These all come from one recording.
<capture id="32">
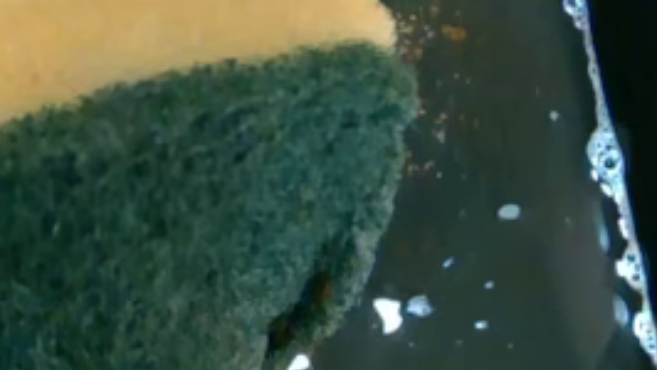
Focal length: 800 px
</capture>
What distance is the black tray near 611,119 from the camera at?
7.9 in

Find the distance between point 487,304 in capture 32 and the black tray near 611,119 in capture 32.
2.1 in

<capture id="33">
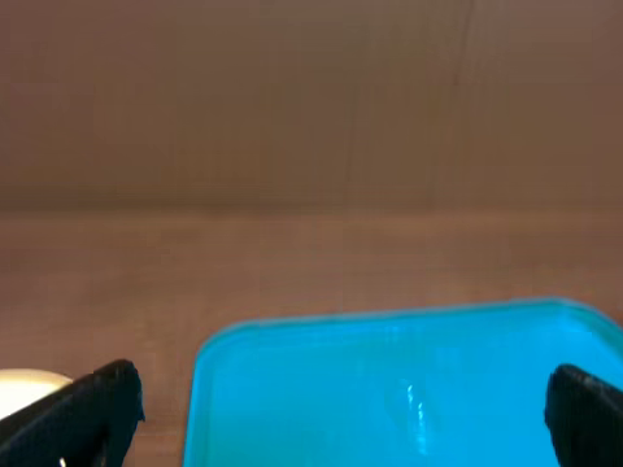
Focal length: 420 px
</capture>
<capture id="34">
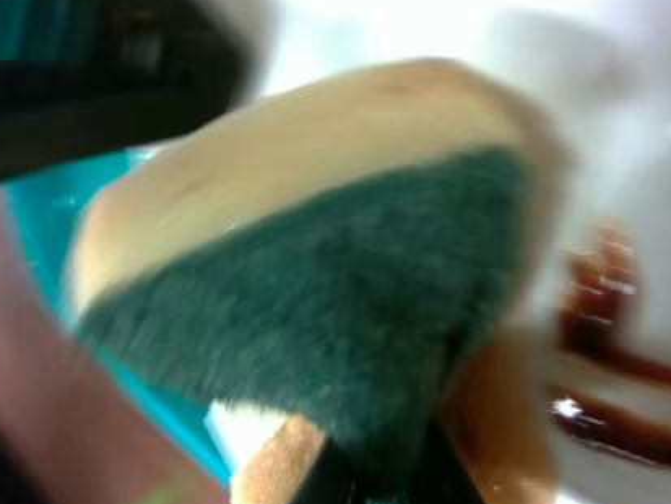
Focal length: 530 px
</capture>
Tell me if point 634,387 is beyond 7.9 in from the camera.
No

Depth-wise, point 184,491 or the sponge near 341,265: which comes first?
The sponge near 341,265

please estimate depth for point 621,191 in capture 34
3.0 in

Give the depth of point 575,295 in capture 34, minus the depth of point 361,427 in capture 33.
-9.3 in

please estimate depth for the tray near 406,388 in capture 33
13.9 in

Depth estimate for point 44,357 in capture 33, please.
14.9 in

